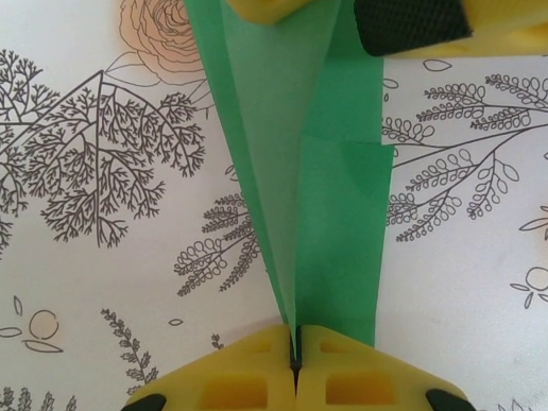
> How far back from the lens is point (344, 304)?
3.8 inches
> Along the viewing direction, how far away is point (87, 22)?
4.6 inches
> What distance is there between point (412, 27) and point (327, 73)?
1.3 inches
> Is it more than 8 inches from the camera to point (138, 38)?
nope
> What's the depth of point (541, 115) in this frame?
3.9 inches
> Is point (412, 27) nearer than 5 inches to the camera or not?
yep
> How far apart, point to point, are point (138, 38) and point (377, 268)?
3.5 inches
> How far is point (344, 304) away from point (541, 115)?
2.7 inches
